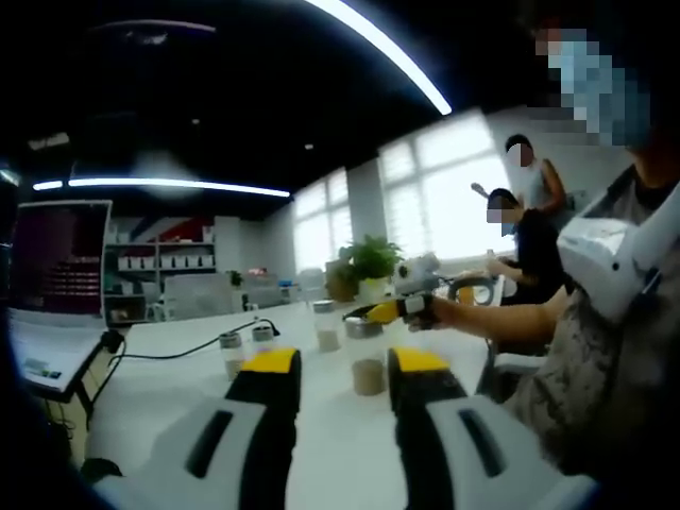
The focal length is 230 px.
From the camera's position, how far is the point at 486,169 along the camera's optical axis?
2.05 metres

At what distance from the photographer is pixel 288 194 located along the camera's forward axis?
4.35 m

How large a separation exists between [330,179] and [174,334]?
3.69m

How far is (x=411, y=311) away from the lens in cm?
31.1

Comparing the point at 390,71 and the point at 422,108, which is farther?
the point at 422,108

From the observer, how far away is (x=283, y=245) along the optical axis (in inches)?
195.15

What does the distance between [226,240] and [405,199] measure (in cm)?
419.9

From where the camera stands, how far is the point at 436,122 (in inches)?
94.86

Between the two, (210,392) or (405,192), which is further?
(405,192)

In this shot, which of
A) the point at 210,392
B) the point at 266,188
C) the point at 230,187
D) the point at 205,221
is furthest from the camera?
the point at 205,221

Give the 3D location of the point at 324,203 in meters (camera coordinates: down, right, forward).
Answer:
(-0.896, -0.370, 4.005)

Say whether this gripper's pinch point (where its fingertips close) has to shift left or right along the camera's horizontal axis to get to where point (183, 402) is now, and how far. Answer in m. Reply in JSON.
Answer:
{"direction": "left", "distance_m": 0.259}

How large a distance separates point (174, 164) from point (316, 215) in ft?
9.41

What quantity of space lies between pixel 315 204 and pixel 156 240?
144.80 inches

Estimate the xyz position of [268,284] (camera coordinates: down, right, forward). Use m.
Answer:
(0.377, -0.900, 2.489)

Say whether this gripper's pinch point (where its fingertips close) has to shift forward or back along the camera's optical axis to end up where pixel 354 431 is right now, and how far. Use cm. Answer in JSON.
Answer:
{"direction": "forward", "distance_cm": 7.5}

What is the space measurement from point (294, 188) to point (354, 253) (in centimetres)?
387.5

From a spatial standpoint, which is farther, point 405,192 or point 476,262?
point 405,192

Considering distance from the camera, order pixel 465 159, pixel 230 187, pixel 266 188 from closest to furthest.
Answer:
pixel 465 159 → pixel 230 187 → pixel 266 188

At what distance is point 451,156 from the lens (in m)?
2.34

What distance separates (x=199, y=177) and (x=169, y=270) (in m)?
2.12

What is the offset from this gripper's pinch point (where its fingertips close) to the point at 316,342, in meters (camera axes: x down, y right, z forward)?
(0.201, -0.077, 0.453)

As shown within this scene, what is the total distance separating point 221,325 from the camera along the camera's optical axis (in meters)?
0.81

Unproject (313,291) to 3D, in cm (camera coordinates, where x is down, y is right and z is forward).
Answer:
(22.6, -17.6, 125.3)

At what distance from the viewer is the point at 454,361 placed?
342mm

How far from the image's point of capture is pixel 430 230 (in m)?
2.61

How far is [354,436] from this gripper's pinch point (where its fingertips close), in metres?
0.18
